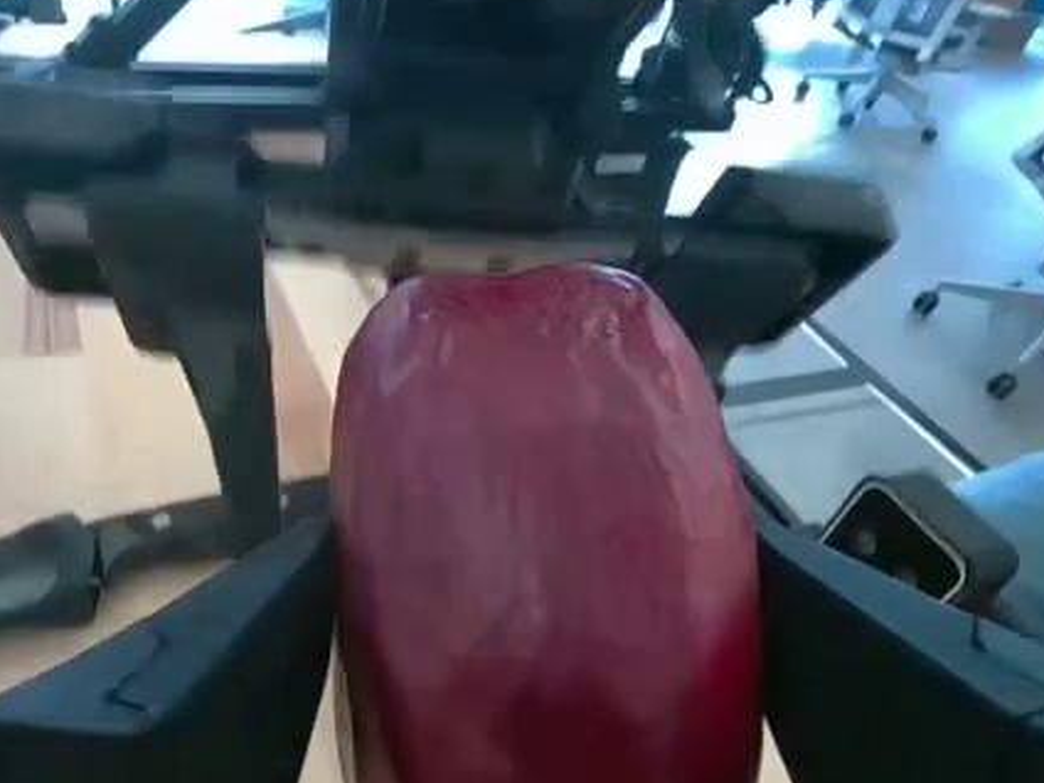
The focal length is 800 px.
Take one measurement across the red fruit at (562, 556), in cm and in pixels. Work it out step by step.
Actual size ≈ 4.7 cm
Endpoints: (341, 556), (757, 556)
Apparent size = 757 - 341 = 416 px
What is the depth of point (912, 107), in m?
3.65
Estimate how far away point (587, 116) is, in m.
0.17
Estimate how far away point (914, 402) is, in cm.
195.8
